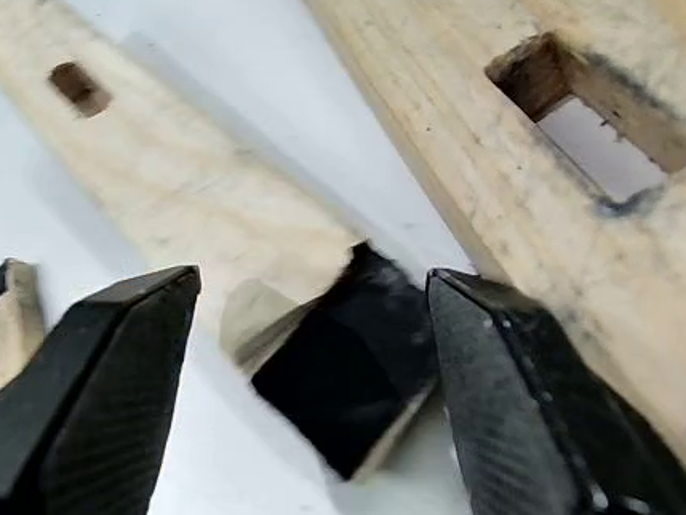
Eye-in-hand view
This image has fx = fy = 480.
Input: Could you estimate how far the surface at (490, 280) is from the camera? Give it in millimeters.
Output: 86 millimeters
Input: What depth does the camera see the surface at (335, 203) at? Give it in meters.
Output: 0.132 meters
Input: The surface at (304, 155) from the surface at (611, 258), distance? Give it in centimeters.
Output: 9.0 centimeters
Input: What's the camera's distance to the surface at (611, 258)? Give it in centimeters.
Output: 7.9 centimeters
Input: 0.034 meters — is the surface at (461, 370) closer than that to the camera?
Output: No
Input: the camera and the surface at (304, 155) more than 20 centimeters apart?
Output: No
